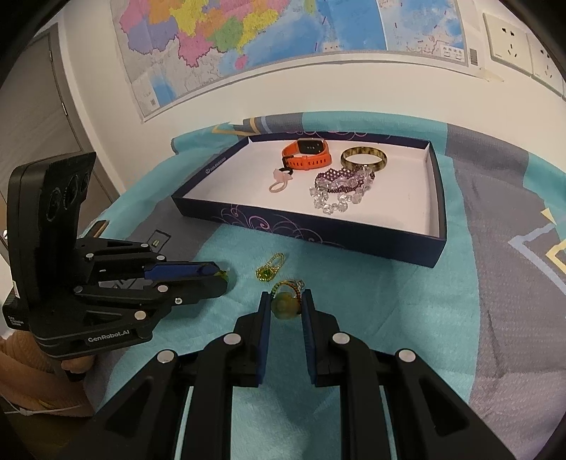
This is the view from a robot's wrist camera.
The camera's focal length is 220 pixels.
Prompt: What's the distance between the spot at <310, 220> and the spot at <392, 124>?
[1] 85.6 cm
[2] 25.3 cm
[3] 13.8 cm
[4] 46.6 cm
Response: 2

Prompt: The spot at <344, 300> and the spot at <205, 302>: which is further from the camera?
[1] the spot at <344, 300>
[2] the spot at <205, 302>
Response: 2

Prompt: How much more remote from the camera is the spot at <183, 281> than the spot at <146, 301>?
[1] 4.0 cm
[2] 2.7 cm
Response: 2

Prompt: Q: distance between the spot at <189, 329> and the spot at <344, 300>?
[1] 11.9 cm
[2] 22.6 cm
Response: 1

